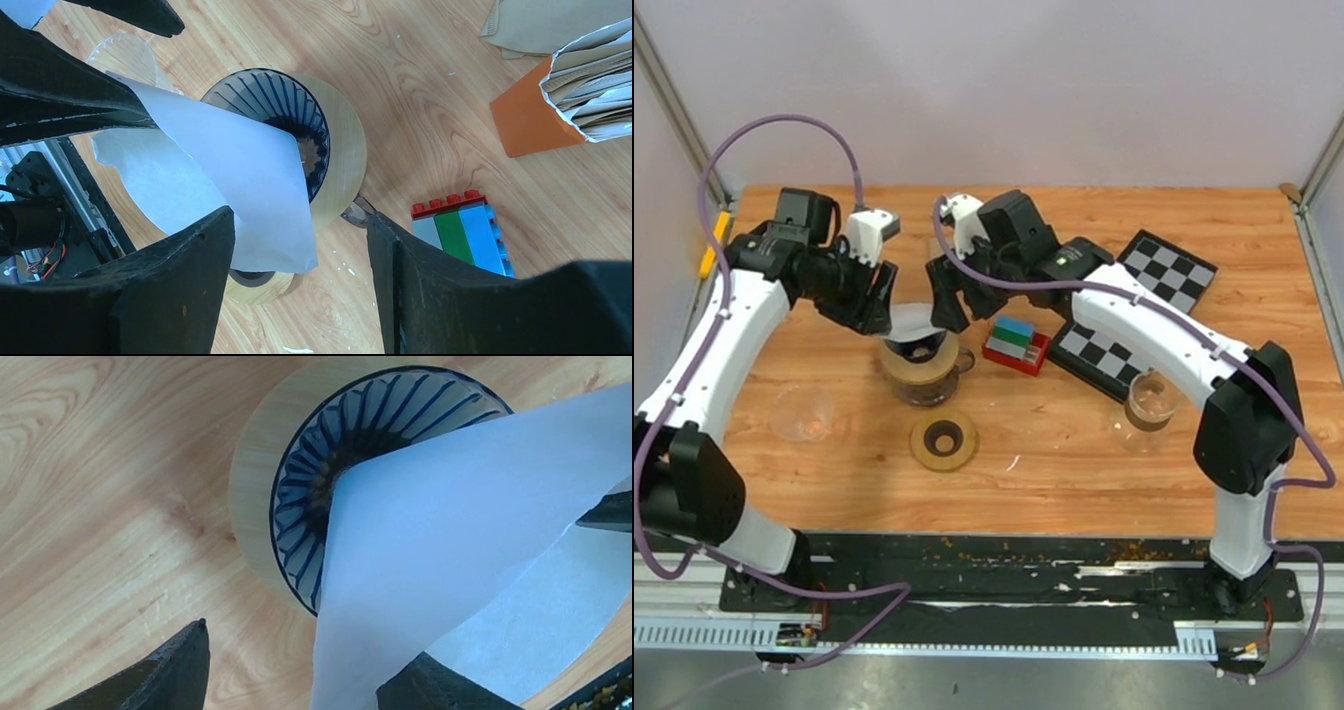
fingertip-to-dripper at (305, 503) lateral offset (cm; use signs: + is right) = 0.5
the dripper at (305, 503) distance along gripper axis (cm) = 5.8
